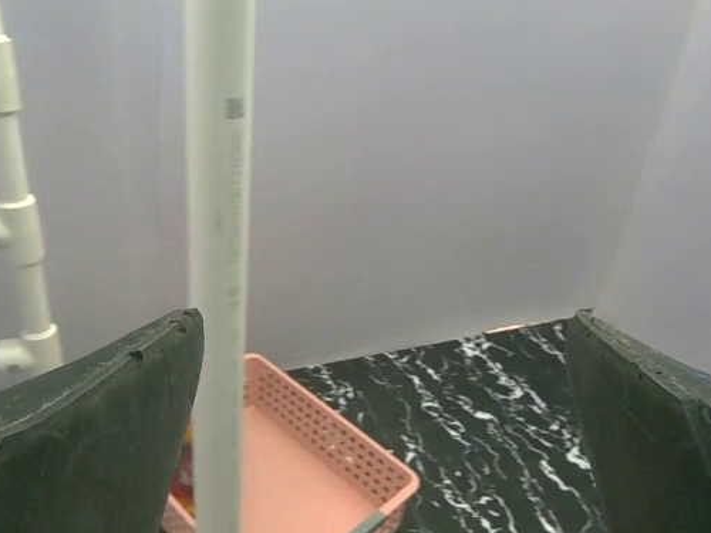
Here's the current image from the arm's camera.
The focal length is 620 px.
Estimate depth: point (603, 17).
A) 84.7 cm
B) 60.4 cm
A
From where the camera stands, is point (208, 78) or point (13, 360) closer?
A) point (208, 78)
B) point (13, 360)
A
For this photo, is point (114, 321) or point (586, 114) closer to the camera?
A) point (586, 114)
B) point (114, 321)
B
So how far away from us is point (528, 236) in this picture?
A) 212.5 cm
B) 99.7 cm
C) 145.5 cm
B
